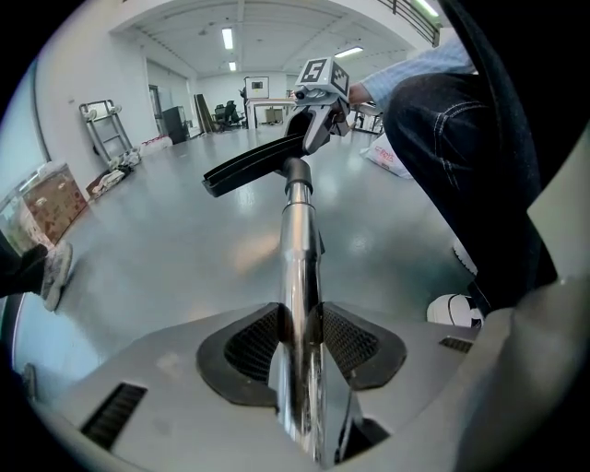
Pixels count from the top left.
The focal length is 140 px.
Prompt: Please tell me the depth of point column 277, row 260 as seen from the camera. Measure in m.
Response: I'd say 0.231 m.

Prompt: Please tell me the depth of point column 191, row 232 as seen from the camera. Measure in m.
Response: I'd say 0.265 m.

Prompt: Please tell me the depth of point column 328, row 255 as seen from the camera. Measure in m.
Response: I'd say 0.244 m.

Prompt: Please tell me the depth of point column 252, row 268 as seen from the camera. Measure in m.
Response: I'd say 0.217 m.

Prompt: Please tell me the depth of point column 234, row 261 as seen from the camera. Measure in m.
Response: I'd say 0.224 m.

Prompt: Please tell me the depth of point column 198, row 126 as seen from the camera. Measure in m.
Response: I'd say 3.967 m.

